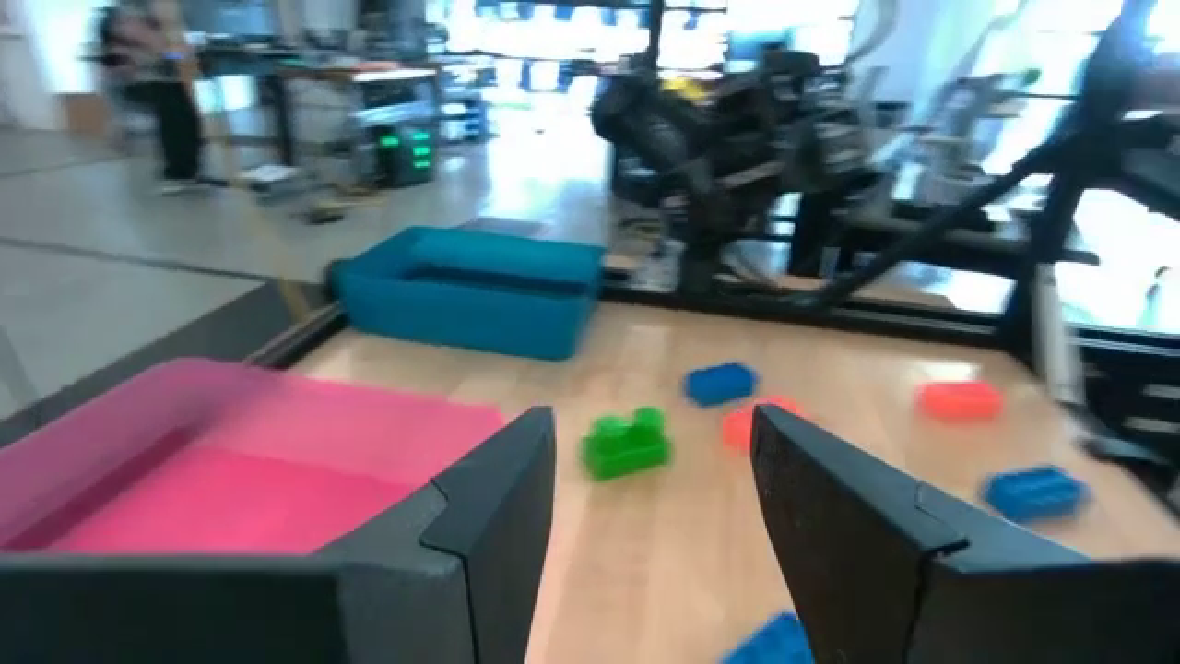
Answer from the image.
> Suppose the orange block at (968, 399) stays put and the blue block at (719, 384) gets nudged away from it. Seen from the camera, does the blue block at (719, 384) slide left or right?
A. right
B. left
B
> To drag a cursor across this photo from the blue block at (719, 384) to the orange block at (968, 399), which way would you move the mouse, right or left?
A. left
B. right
B
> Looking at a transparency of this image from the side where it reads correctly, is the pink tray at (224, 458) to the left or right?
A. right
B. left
B
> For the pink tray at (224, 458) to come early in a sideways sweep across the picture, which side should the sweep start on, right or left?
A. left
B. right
A
